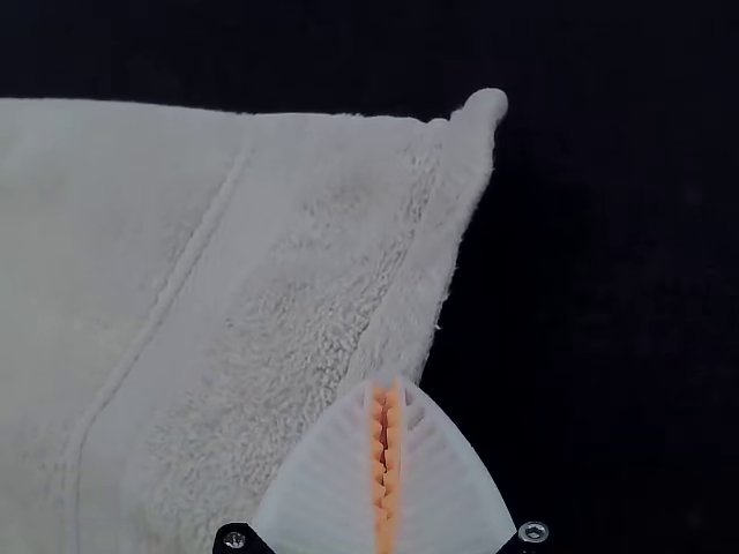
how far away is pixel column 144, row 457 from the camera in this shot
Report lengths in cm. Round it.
16 cm

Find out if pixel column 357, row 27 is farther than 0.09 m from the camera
Yes

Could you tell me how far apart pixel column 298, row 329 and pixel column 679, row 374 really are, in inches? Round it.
4 in

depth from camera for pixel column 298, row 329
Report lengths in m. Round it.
0.17 m

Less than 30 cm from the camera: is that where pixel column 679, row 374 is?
Yes

